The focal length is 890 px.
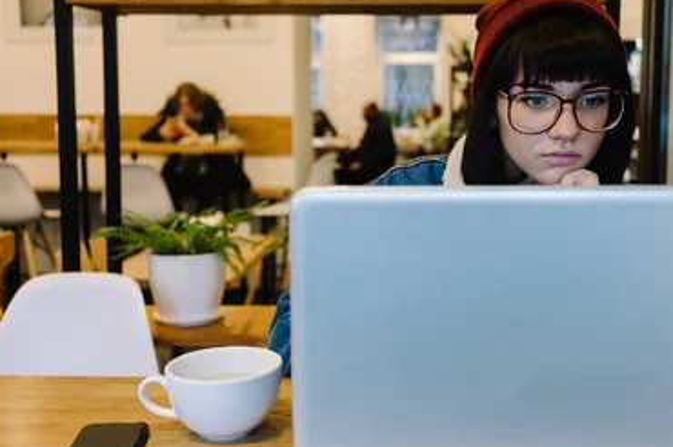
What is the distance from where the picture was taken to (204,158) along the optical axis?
5919 mm

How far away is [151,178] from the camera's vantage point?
16.5 ft

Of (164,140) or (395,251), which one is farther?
(164,140)

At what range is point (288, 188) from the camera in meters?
6.45

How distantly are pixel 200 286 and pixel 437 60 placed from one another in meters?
8.03

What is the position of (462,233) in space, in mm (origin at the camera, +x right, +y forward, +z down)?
(113, 791, 9)

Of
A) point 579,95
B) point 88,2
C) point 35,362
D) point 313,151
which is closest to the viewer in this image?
point 579,95

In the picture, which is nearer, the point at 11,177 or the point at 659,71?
the point at 659,71

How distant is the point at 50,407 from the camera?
1.24 metres

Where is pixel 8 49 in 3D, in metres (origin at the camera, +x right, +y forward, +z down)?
(-2.34, 6.61, -1.25)

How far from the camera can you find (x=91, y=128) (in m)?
6.05

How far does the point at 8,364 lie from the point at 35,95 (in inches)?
205

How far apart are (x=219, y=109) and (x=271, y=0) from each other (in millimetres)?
3975

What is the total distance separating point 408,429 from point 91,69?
615cm

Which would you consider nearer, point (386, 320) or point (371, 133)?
point (386, 320)

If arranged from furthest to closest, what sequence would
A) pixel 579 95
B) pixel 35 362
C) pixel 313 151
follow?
pixel 313 151 > pixel 35 362 > pixel 579 95

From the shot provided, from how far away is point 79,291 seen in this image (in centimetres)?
180

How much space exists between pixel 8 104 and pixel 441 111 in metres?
3.87

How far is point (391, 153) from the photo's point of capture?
6.37 m

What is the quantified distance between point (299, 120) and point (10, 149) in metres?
1.97

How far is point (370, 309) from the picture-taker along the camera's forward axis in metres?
0.81

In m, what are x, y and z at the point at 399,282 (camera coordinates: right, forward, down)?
(0.06, 0.80, 0.05)

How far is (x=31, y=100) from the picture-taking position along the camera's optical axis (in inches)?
261
